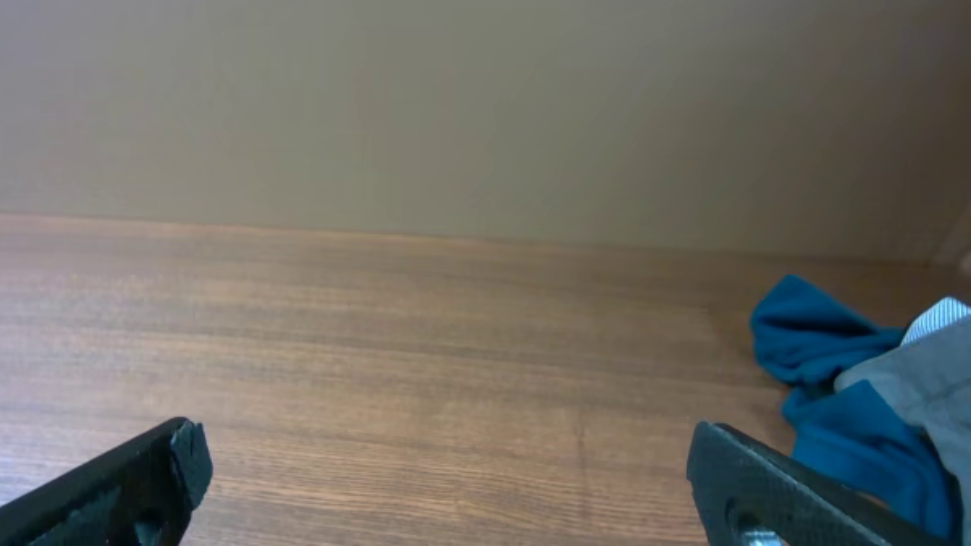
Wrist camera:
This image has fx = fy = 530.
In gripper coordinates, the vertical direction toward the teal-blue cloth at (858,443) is down.
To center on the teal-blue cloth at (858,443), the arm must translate right.
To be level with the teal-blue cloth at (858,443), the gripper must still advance 16.6 cm.
